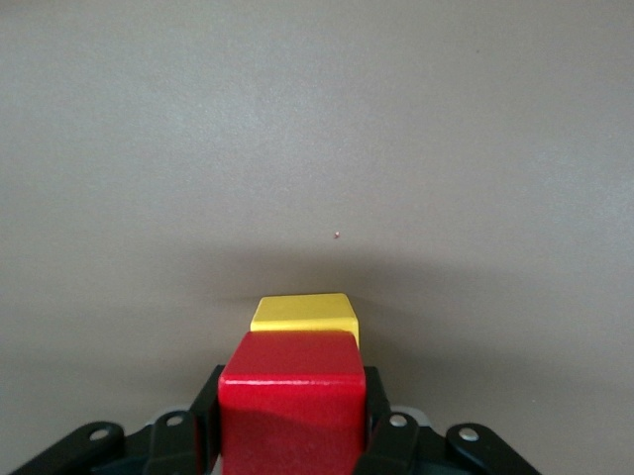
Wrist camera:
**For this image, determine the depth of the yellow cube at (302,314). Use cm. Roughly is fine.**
approx. 18 cm

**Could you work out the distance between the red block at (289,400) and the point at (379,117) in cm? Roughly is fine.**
approx. 15 cm

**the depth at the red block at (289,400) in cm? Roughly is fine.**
approx. 13 cm

